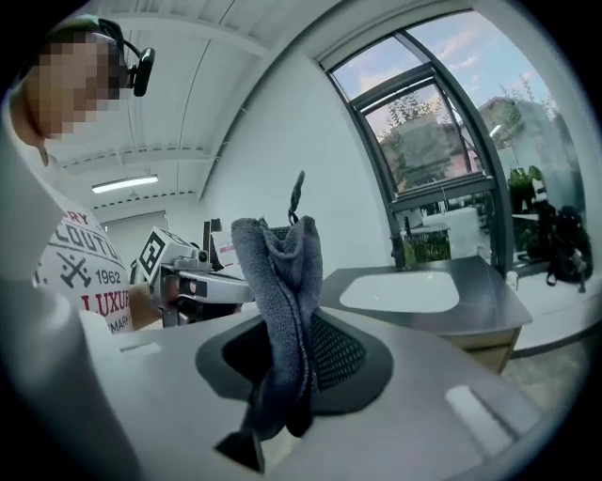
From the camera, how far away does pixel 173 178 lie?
2.353 meters

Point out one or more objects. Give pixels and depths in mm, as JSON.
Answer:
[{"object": "dark blue-grey cloth", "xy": [277, 281], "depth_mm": 86}, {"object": "faucet", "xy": [399, 249], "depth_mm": 606}]

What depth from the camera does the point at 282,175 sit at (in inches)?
47.05

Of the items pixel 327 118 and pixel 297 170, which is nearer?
pixel 327 118

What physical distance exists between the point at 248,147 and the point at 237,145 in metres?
0.344

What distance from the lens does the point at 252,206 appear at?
161.9 centimetres

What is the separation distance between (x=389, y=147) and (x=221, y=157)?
2.384 metres

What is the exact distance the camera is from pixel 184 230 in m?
3.158

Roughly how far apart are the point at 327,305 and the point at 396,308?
273 millimetres

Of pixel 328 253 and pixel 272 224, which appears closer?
pixel 328 253

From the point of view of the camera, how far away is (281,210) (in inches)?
50.87

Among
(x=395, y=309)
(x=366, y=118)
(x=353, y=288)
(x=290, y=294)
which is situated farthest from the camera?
(x=366, y=118)

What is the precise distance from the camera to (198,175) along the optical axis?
8.509ft

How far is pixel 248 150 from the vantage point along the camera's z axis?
147.8 cm

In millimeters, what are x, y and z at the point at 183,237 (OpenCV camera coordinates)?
(-2994, -28, 3134)

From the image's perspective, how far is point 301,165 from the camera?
40.82 inches

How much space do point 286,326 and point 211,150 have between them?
2.838m

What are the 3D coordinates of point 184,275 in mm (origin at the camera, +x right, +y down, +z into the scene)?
(-146, 48, 151)
